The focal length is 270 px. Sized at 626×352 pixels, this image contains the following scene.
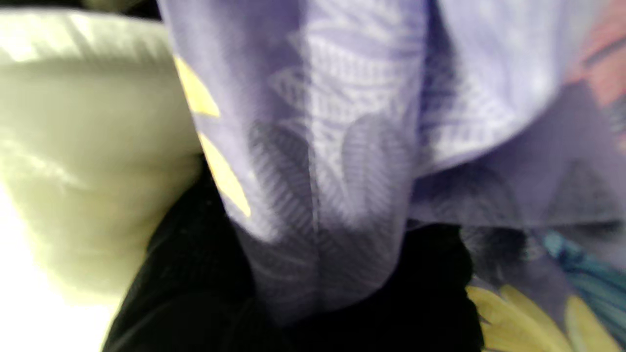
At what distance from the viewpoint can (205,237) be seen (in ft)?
0.232

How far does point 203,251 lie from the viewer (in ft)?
0.224

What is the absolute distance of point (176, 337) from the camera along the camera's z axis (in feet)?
0.178

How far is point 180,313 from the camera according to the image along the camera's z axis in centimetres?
5.7

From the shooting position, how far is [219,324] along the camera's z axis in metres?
0.057
